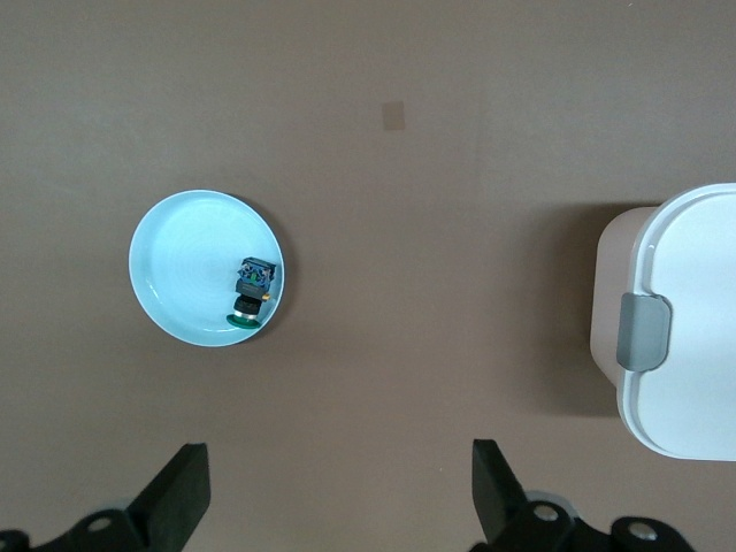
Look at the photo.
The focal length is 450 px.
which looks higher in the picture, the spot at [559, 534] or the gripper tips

the gripper tips

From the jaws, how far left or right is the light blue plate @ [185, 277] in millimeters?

left: 214 mm

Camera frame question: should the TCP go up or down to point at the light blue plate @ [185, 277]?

up

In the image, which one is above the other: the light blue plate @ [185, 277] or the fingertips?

the light blue plate @ [185, 277]

